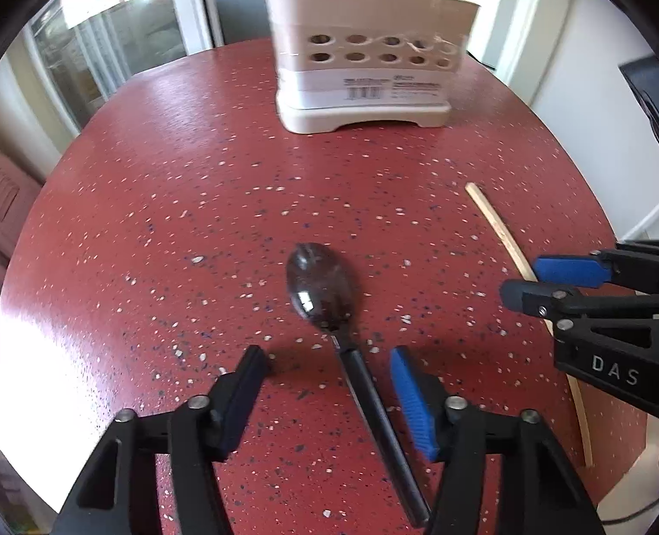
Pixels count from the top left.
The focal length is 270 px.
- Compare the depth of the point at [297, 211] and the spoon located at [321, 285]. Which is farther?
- The point at [297, 211]
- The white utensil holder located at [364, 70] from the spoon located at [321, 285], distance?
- 6.1 inches
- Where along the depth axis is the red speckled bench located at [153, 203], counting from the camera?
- 6.6 inches
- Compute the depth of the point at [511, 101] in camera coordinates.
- 10.4 inches
